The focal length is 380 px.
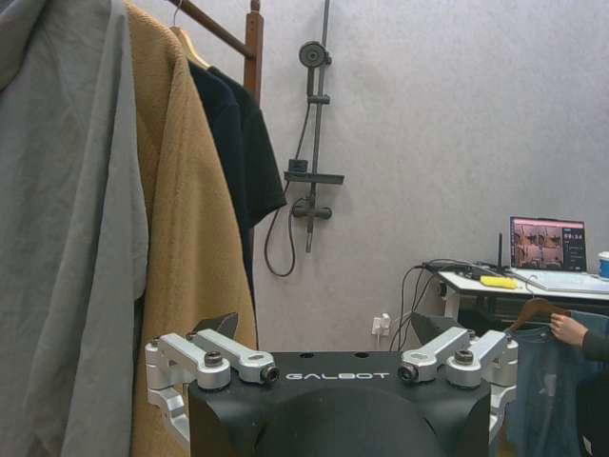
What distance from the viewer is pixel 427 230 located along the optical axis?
1846 mm

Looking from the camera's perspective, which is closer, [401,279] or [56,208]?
[56,208]

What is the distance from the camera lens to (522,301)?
1.385m

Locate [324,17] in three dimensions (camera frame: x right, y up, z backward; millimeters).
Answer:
(78, 981, -1701)

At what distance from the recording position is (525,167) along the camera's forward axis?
179.8 centimetres

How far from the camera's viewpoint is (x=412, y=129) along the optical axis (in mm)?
1796

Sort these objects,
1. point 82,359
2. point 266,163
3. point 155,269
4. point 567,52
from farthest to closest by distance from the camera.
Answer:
point 567,52
point 266,163
point 155,269
point 82,359

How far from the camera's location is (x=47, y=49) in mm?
346

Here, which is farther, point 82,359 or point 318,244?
point 318,244

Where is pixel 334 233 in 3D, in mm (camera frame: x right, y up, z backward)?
(136, -5, -1863)

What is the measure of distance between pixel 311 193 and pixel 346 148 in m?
0.285

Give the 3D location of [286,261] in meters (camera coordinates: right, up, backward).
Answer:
(-0.100, -0.143, -1.880)

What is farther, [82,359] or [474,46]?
[474,46]

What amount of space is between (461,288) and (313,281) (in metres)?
0.751

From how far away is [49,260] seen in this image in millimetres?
360

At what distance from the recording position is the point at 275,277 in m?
1.895

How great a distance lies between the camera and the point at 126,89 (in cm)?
33.2

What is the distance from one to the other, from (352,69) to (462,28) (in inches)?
21.40

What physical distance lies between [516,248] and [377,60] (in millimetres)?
1063

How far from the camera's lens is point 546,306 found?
122.2 cm

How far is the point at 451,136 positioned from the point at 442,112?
120 mm

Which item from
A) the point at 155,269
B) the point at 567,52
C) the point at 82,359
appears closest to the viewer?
the point at 82,359

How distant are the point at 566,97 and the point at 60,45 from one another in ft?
6.818
